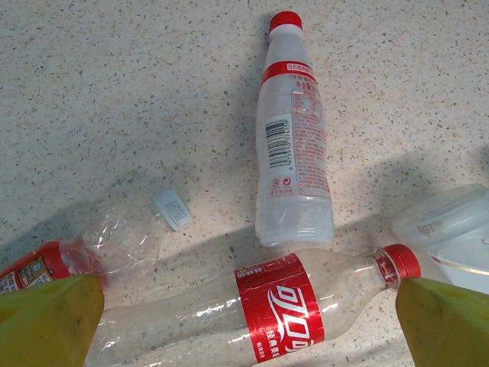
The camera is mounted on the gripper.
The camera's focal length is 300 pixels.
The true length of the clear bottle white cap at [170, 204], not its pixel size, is 29 millimetres.
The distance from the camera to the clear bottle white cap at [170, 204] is 212 millimetres.
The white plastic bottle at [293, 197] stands 64 millimetres high.
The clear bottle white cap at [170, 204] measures 17 millimetres across.
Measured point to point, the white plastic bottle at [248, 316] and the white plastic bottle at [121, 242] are 120 millimetres apart.
